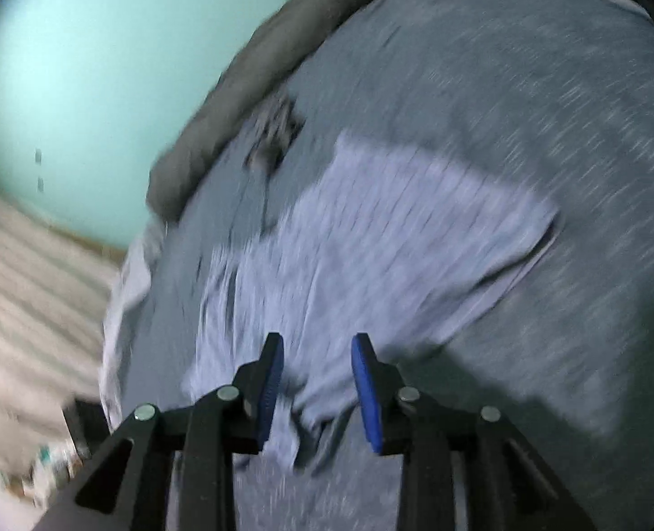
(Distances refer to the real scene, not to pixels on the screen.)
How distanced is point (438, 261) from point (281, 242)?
18.4 centimetres

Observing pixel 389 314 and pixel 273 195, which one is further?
pixel 273 195

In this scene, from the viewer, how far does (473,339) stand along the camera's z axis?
0.120 m

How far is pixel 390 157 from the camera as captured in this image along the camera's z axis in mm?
206

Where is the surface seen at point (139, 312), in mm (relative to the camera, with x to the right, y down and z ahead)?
(-904, 226, 1112)

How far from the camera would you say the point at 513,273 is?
11.6 cm

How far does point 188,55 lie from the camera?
812mm

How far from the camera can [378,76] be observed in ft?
1.012

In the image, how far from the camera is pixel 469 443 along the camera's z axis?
61 mm

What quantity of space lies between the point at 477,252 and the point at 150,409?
15.8cm

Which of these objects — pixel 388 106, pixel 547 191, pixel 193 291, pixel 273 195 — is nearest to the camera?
pixel 547 191

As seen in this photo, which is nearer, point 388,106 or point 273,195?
point 388,106

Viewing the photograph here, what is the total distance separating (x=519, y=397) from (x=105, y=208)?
2.142 metres

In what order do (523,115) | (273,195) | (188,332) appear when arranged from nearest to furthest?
(523,115) < (273,195) < (188,332)

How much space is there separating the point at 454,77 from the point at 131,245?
2026mm

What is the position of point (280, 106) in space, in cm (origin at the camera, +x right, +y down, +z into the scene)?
(-10.0, -35.6, 54.6)

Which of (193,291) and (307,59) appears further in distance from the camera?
(307,59)

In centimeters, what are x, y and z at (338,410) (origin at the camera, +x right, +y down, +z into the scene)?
(0.8, 9.4, 16.4)

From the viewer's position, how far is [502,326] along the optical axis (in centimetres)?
10.9

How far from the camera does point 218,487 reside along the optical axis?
43mm

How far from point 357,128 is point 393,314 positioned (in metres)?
0.229

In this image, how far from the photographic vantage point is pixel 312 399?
0.601ft

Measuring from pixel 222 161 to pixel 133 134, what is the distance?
0.764 meters
